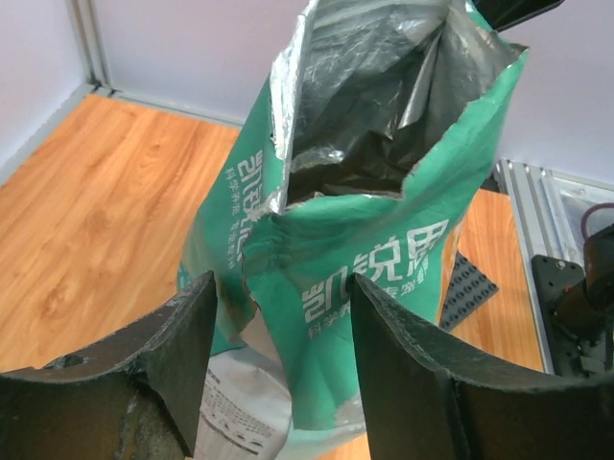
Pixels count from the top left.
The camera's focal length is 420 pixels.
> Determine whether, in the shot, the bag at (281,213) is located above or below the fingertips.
above
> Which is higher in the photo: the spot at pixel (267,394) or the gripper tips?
the gripper tips
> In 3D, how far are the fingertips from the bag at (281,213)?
approx 1.9 inches
